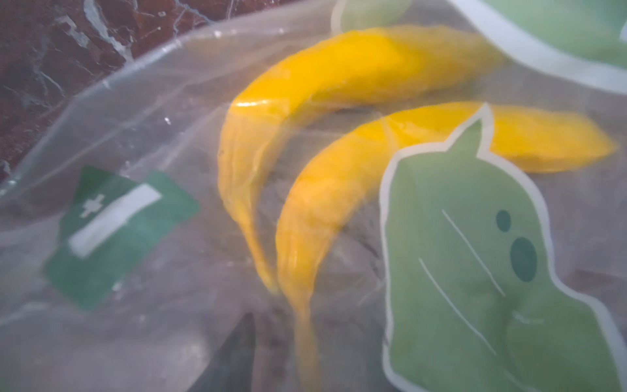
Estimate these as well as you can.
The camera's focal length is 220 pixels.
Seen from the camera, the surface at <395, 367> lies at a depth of 66mm.
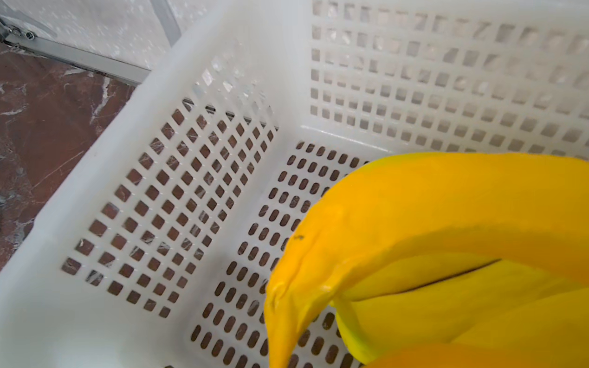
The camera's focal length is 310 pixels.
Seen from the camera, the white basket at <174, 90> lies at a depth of 176mm.
